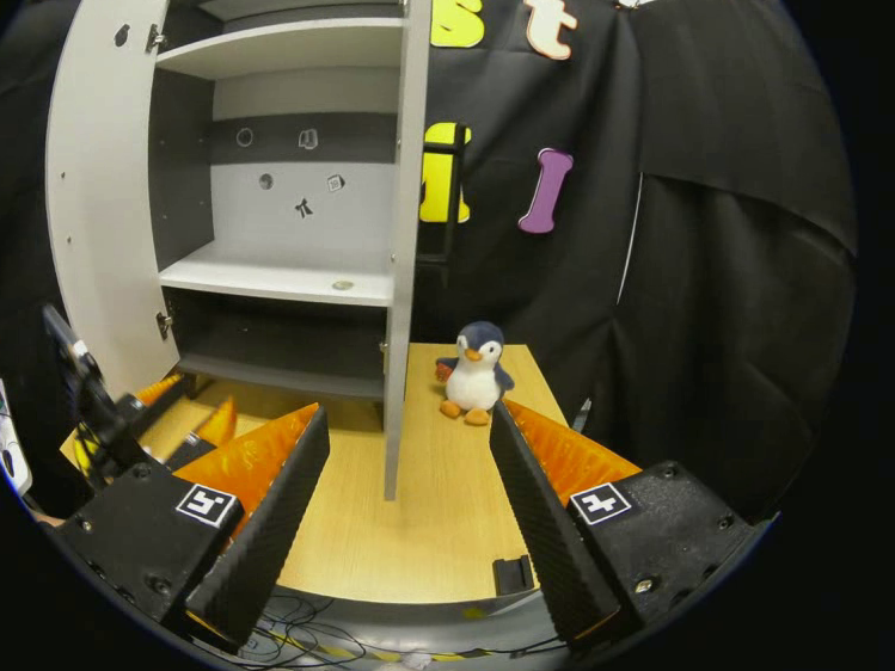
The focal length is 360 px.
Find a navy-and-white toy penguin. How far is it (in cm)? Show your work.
Pixel: (476, 371)
Opposite edges: (439, 377), (505, 371)
Size in the image = sqrt((505 - 439)^2 + (377 - 371)^2) = 66 px
True size ≈ 14.0 cm
Depth = focal length * true size / size in the image = 360 * 14.0 / 66 = 76.4 cm
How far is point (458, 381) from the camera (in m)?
0.716
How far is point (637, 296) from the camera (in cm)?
109.9
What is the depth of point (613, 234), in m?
1.124
